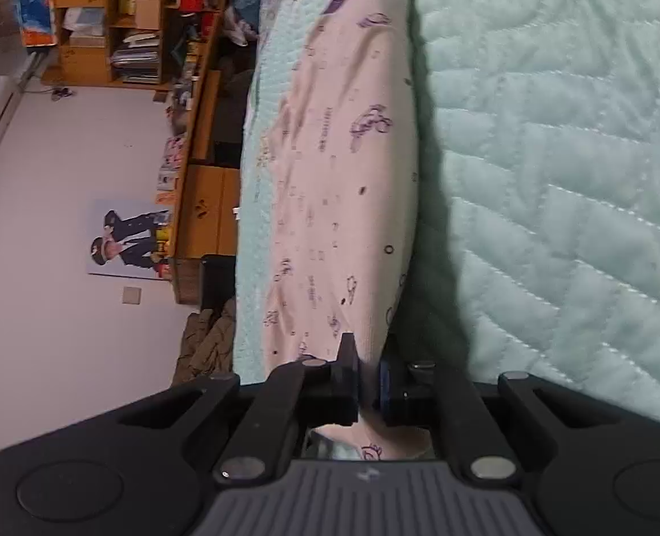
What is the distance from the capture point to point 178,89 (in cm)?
235.8

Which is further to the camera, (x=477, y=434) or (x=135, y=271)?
(x=135, y=271)

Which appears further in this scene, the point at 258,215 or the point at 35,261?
the point at 35,261

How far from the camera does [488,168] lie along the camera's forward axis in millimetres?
128

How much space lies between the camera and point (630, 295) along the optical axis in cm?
7.6

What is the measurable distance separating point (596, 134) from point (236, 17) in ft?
8.516

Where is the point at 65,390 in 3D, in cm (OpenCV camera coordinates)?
(-136.7, 64.2, 182.7)

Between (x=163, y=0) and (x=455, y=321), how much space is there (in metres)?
2.608

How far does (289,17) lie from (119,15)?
2.220 metres

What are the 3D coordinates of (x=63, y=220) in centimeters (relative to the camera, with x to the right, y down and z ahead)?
(-153.7, -24.6, 208.9)

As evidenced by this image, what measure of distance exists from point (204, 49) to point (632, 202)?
2530 mm

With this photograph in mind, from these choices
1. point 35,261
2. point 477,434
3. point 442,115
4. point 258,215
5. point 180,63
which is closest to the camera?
point 477,434

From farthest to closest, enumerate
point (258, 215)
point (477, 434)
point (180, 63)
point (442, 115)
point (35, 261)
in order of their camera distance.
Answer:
point (180, 63) > point (35, 261) > point (258, 215) > point (442, 115) > point (477, 434)

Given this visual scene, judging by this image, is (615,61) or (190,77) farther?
(190,77)

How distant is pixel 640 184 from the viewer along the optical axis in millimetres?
74

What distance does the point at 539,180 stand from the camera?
0.106 meters

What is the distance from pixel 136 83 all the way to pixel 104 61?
0.967ft

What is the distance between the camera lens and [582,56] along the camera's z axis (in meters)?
0.088

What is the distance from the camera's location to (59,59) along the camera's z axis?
7.258 ft

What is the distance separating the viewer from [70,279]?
6.558 feet

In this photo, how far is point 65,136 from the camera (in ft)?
7.463

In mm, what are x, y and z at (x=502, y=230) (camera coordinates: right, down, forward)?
(52, -11, 121)

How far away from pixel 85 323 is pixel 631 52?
2.343m
